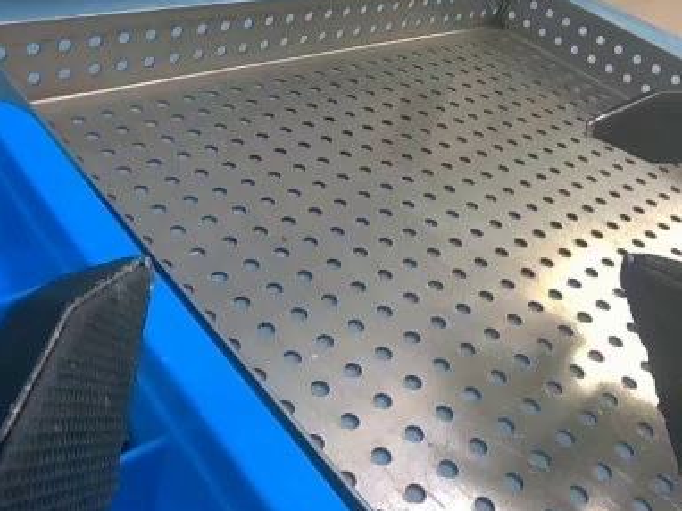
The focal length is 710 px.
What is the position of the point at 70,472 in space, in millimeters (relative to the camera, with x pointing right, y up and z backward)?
(-29, -23, -74)

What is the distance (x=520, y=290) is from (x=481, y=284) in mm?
17

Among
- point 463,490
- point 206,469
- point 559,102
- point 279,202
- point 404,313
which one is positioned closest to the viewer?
point 206,469

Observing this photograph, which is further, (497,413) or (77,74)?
(77,74)

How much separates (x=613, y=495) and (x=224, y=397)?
138mm

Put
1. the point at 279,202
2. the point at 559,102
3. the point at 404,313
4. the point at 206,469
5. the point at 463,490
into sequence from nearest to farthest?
1. the point at 206,469
2. the point at 463,490
3. the point at 404,313
4. the point at 279,202
5. the point at 559,102

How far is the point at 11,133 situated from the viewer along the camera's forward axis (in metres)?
0.194

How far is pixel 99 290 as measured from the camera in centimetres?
8.6

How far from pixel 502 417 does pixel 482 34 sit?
0.354 metres

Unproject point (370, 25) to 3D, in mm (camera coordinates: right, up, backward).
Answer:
(19, 145, -433)

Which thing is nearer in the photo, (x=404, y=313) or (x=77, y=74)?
(x=404, y=313)

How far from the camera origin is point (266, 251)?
26.8 cm

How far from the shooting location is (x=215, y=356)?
15.0 centimetres

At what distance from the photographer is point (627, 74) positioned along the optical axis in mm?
471

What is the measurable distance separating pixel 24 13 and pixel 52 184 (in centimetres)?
24.9

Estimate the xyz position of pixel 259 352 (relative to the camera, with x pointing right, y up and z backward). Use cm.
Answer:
(-2.6, -3.1, -22.9)

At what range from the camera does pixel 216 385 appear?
14.4cm

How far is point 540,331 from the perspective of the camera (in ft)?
0.881

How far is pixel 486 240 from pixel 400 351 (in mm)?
85

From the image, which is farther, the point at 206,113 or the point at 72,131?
the point at 206,113

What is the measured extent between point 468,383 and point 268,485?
4.84 inches

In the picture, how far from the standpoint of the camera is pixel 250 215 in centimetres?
28.2

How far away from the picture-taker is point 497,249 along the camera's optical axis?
304mm
